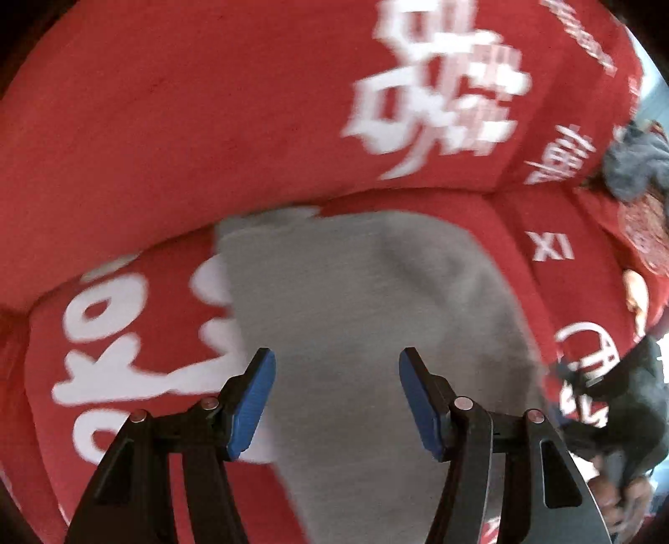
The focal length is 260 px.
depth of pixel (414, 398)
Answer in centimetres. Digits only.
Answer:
8.9
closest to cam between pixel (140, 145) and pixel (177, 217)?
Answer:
pixel (140, 145)
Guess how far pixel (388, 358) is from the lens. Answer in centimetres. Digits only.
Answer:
17.3
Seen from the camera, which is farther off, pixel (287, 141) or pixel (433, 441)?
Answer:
pixel (287, 141)
